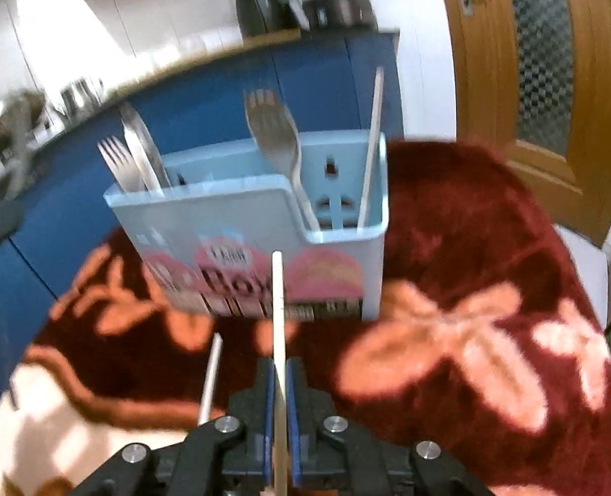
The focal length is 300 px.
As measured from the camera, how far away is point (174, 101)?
24.96 inches

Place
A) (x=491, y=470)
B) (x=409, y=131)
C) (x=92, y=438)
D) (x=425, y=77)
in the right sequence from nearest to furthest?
(x=491, y=470) → (x=92, y=438) → (x=425, y=77) → (x=409, y=131)

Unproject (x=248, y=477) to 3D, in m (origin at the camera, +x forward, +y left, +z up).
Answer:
(0.057, 0.013, -0.055)

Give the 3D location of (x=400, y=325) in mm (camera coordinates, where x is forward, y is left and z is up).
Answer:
(192, -65, -51)

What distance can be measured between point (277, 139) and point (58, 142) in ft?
1.96

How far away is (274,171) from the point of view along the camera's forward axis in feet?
0.69

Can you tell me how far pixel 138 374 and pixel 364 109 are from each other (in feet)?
4.13

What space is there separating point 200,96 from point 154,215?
64.7 cm

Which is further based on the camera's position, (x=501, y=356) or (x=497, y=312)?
(x=497, y=312)

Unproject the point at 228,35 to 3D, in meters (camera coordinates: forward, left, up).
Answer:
(1.103, 0.315, 0.995)

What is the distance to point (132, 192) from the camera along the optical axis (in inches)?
8.19

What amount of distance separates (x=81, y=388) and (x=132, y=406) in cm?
7.1

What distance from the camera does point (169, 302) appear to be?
0.25 metres

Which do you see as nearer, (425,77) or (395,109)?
(425,77)

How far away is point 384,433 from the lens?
13.8 centimetres

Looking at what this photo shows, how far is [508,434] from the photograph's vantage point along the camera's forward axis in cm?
11.8

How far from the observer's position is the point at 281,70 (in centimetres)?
82.4

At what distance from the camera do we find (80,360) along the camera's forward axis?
21.3 centimetres

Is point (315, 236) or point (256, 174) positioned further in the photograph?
point (256, 174)

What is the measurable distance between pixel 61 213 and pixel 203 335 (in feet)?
1.89

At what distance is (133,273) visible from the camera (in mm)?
314

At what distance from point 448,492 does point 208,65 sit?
858 mm

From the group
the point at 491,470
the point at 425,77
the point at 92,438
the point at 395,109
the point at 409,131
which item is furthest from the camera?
the point at 409,131
